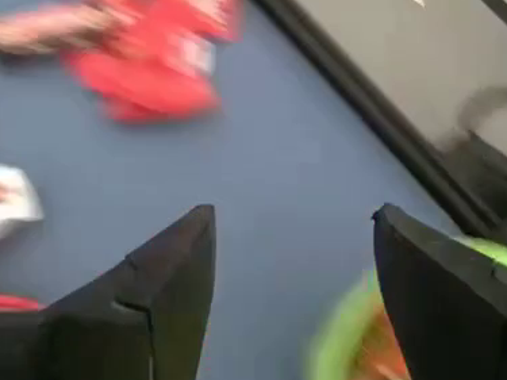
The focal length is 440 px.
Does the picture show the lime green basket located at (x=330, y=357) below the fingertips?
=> yes
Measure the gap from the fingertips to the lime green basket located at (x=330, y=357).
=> about 113 mm
